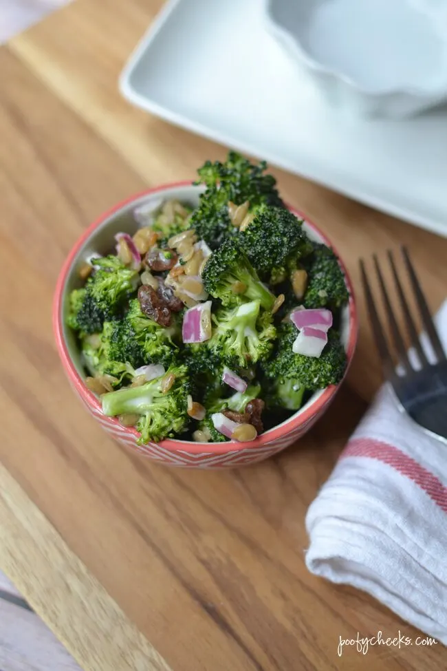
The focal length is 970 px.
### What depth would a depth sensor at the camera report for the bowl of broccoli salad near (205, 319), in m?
0.346 metres

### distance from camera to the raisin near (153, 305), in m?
0.345 metres

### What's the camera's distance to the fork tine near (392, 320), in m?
0.396 metres

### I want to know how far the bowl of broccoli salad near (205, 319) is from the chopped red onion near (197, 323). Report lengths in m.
0.003 metres

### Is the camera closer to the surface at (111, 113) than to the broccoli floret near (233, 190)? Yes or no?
no

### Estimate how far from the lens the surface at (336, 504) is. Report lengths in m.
0.362 metres

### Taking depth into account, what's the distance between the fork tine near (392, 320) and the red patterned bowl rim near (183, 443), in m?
0.110 metres

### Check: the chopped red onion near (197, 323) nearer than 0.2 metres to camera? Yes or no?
no

